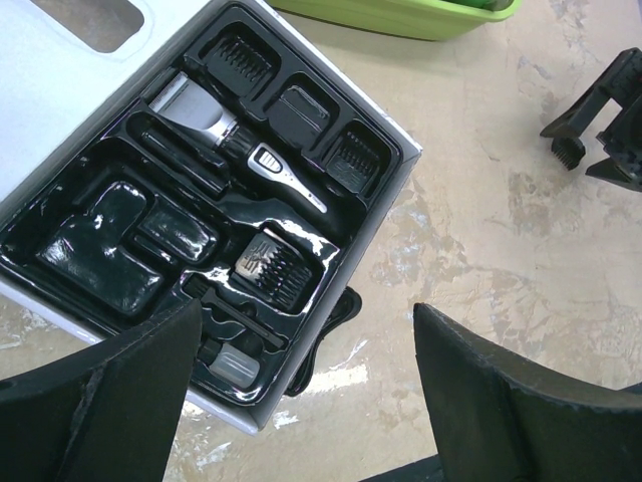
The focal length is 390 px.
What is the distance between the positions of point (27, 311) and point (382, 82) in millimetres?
382

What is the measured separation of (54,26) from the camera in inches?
9.63

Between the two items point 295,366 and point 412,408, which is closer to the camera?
point 295,366

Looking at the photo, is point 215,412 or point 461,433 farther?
point 215,412

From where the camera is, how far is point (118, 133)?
259mm

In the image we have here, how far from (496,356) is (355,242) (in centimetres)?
23.1

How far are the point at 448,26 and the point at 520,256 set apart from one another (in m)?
0.28

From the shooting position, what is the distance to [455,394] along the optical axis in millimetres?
100

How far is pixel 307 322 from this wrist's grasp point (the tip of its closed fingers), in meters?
0.15

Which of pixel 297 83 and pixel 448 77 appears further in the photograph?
pixel 448 77

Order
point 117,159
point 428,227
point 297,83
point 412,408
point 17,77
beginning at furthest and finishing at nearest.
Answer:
point 428,227 → point 412,408 → point 297,83 → point 117,159 → point 17,77

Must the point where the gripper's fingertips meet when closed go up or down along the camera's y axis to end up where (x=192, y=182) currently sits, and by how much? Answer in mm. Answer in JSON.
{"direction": "up", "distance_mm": 69}

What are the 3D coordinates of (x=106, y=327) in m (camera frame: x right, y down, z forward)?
(-0.137, 0.052, 0.241)

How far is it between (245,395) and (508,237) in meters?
0.36

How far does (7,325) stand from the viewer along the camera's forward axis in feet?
0.86

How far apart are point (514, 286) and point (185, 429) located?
1.254ft

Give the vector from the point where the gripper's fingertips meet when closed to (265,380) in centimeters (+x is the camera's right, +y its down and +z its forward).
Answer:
(-3.6, 7.2, 13.0)

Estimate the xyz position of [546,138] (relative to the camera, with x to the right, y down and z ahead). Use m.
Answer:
(0.296, -0.144, 0.525)

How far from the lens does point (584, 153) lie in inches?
21.10

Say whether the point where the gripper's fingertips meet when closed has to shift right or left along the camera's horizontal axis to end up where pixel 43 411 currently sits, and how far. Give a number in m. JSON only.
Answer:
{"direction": "left", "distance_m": 0.039}

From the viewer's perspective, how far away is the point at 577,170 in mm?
544

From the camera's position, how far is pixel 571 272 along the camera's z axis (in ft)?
1.67

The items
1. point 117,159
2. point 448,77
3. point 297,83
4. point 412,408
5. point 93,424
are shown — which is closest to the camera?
point 93,424

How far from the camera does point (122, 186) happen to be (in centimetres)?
29.1

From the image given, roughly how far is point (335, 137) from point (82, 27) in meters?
0.22

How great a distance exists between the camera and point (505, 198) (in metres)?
0.48

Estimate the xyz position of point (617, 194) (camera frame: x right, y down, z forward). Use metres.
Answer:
(0.433, -0.075, 0.577)
